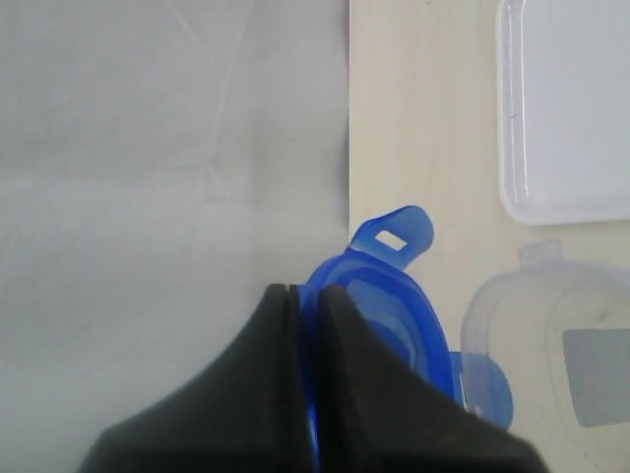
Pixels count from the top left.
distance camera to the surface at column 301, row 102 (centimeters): 61
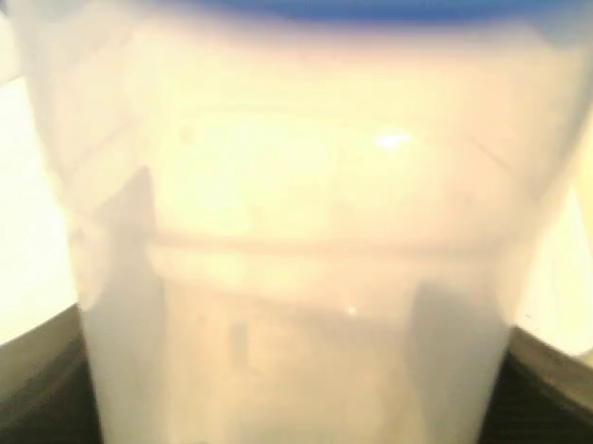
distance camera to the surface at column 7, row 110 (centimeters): 45
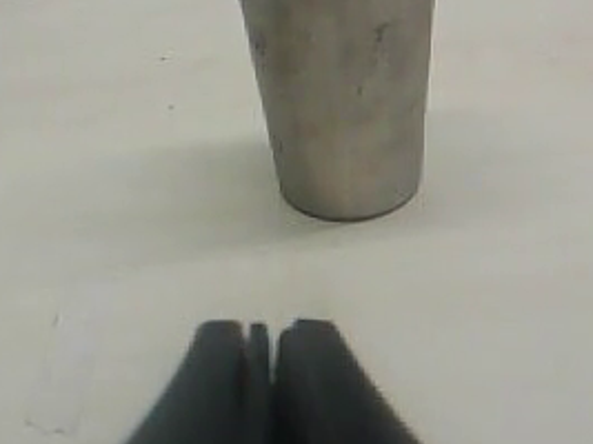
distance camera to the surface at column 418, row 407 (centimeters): 37
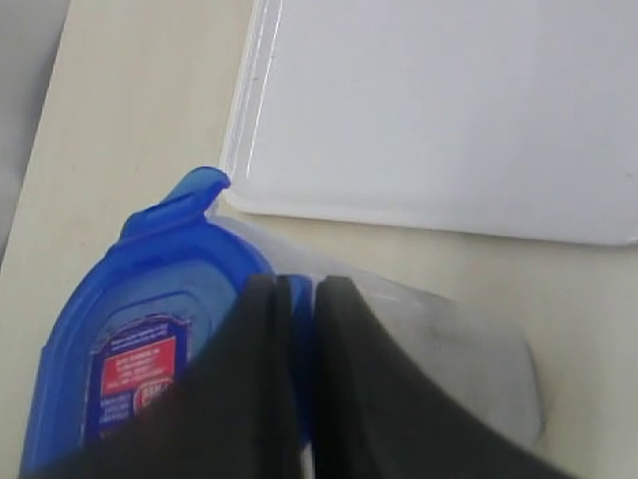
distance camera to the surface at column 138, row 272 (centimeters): 17
